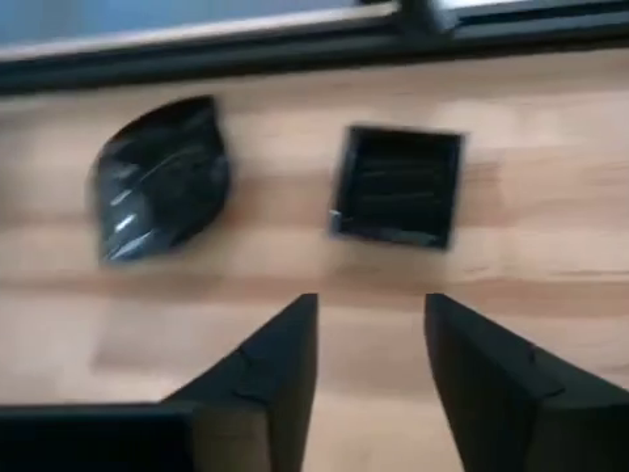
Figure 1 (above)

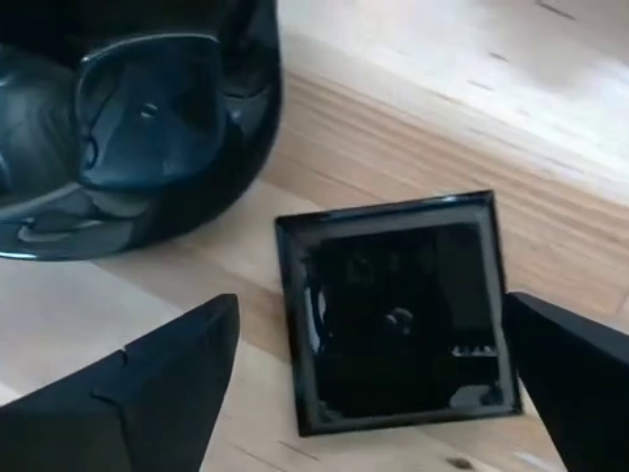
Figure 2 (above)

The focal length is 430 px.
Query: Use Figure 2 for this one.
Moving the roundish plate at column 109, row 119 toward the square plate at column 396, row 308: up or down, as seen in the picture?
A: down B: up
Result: A
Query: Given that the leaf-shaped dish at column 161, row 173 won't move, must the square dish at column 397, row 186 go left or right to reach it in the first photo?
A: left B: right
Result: A
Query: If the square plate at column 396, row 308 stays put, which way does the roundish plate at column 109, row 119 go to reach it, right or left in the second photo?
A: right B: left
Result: A
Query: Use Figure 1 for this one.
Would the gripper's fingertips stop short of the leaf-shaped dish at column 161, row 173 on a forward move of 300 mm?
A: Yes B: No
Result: B
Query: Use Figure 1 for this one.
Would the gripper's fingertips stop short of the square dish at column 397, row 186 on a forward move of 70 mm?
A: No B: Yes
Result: B
